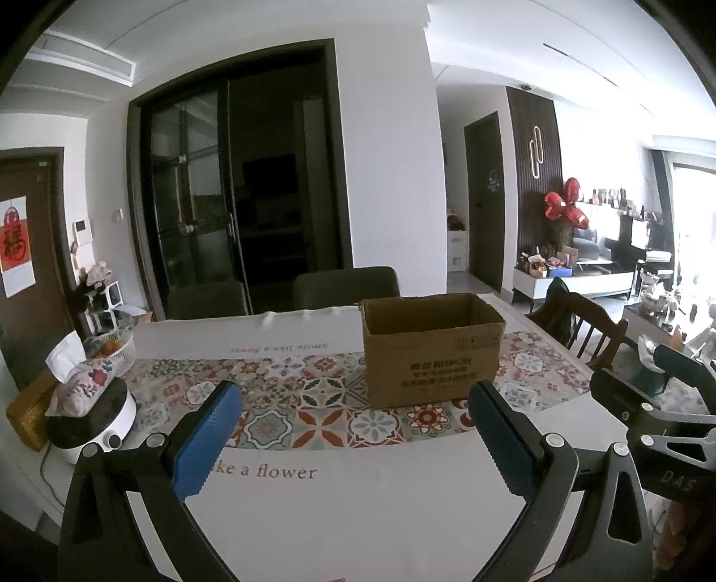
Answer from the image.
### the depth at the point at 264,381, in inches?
Its depth is about 21.8 inches.

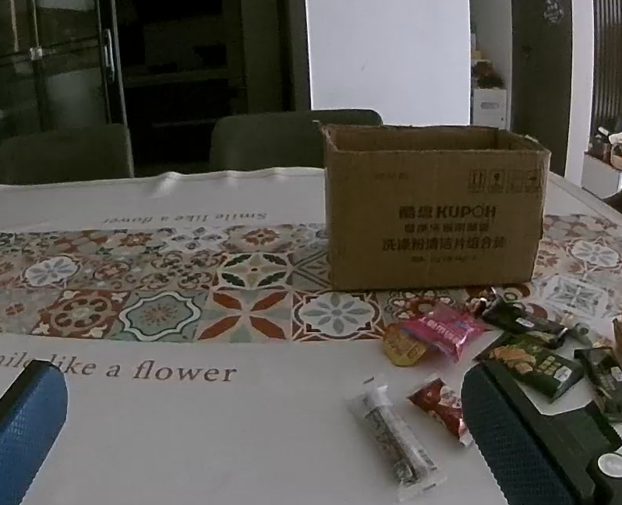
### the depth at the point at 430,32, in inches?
Its depth is about 60.7 inches.

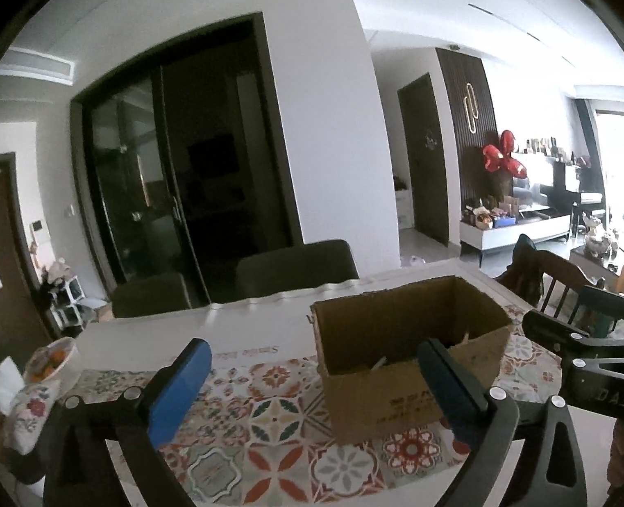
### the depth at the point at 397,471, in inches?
Its depth is about 8.1 inches.

